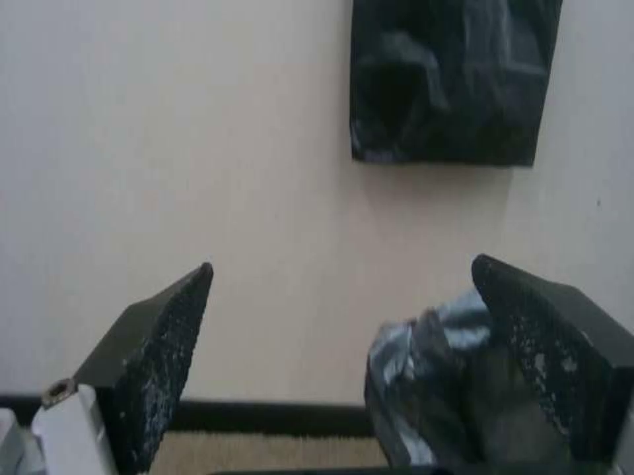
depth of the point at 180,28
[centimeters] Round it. around 42 cm
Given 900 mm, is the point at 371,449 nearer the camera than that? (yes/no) yes
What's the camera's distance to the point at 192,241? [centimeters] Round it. around 51 cm
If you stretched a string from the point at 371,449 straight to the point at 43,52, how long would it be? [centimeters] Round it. around 70 cm
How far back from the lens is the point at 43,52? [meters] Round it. around 0.41 m
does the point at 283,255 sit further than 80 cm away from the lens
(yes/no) no
